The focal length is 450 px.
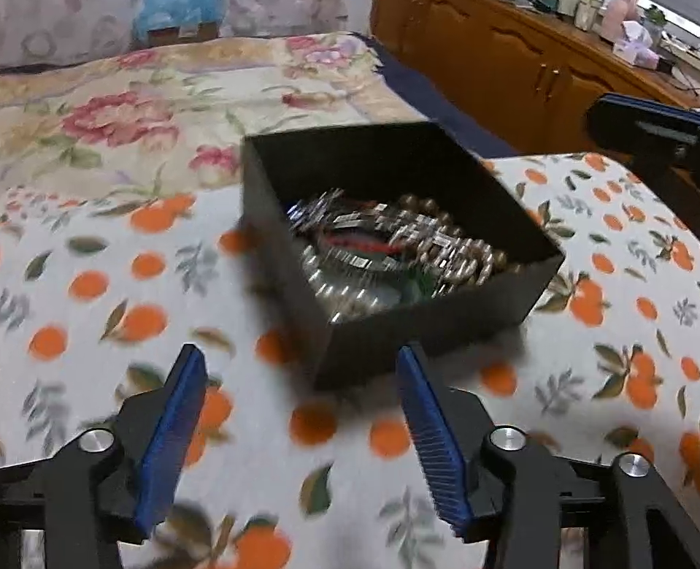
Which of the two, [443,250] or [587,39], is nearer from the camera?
[443,250]

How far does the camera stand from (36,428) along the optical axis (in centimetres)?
15.6

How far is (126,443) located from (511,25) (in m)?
1.71

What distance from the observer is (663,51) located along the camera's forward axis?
116.5 cm

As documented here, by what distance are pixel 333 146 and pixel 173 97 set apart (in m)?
0.89

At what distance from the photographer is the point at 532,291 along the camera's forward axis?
214 mm

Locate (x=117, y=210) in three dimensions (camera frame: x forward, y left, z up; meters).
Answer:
(0.248, 0.143, 0.044)

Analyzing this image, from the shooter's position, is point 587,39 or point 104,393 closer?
point 104,393

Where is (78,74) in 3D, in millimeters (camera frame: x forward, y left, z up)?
(977, 746, 573)

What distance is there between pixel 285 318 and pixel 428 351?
0.232 ft

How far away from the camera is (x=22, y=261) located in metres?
0.21

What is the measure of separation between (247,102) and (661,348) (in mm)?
963

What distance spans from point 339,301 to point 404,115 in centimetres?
93.0

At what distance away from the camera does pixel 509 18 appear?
133.8 centimetres

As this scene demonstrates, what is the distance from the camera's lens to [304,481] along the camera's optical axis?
0.17 m

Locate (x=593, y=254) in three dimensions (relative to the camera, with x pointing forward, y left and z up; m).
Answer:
(0.304, -0.185, 0.018)

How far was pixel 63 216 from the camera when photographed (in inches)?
9.33

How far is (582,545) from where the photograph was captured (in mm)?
162

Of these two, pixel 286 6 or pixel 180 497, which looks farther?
pixel 286 6

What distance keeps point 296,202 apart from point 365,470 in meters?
0.16

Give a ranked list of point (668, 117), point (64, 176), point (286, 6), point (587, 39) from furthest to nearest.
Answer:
point (286, 6)
point (587, 39)
point (64, 176)
point (668, 117)

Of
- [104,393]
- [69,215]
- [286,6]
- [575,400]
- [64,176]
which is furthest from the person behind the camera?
[286,6]

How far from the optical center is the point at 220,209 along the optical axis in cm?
26.6
